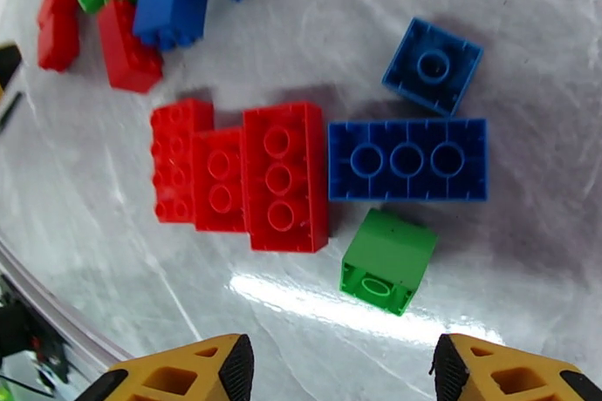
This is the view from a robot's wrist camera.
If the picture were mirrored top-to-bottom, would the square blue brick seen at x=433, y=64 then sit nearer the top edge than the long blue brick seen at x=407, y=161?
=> No.
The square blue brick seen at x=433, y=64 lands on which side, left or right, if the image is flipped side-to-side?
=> Left.
